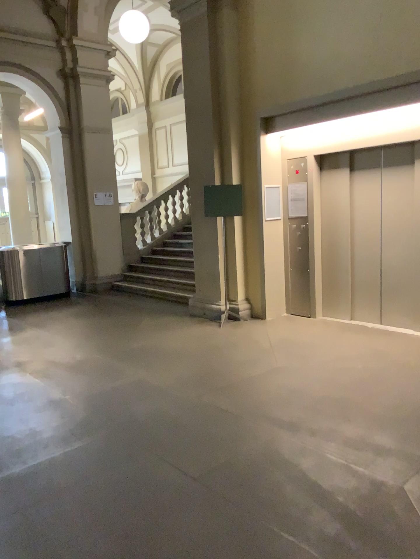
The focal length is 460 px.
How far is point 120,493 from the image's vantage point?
2510 mm

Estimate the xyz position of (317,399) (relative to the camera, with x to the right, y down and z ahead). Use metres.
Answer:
(0.83, 0.98, 3.58)

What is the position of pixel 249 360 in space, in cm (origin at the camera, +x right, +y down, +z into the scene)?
(40, 86, 458)

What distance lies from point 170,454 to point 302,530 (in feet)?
3.26

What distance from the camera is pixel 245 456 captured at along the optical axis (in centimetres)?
282

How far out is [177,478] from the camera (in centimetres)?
263

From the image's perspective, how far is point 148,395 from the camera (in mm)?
3840

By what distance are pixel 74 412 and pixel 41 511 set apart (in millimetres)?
1194

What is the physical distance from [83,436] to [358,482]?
1797 mm

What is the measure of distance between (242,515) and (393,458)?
3.31 feet

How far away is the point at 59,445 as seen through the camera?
10.1 feet

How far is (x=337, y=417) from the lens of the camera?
10.7ft

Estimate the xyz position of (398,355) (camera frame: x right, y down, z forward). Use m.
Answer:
(1.82, 0.79, 4.46)

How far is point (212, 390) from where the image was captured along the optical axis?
12.7 ft

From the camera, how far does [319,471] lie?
2.62m

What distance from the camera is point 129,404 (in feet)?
12.1
